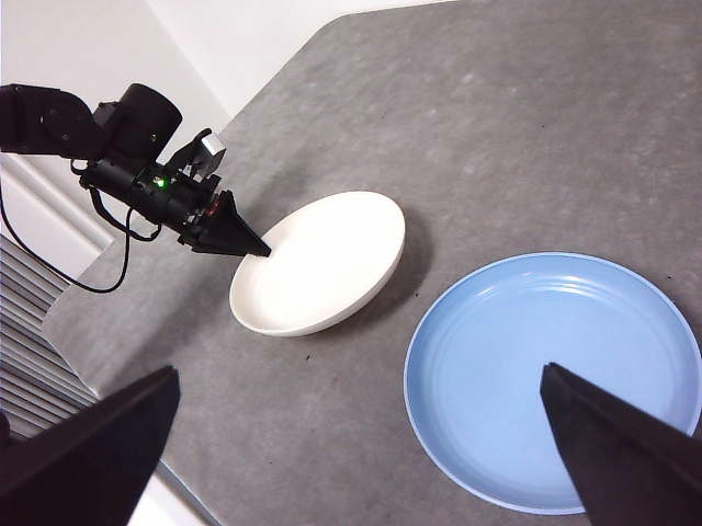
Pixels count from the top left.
Operator: Locate the blue plate and estimate the distance from the camera (m). Don't guess: give "unknown" if it isn't shown.
Robot: (x=505, y=373), 0.378 metres
Operator: Find the distance between the white plate located at (x=318, y=270) and pixel (x=455, y=38). (Unit: m) Digits only. Don't guess: give "unknown" if it isn't shown.
Robot: 0.432
Operator: Check whether the distance from the camera to pixel (x=362, y=458) exceeds 0.7 metres. Yes or no?
Robot: No
